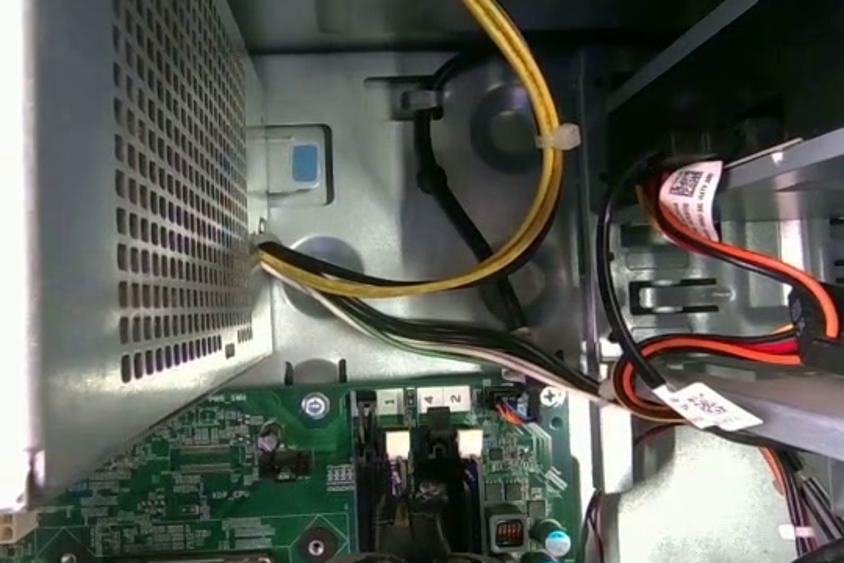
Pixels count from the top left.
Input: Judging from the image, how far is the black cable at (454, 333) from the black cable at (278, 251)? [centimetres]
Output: 5.9 centimeters
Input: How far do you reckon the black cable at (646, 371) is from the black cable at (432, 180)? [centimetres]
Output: 9.6 centimeters
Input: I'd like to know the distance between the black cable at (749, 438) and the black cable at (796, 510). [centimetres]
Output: 4.8 centimeters
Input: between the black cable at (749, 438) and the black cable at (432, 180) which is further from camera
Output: the black cable at (432, 180)
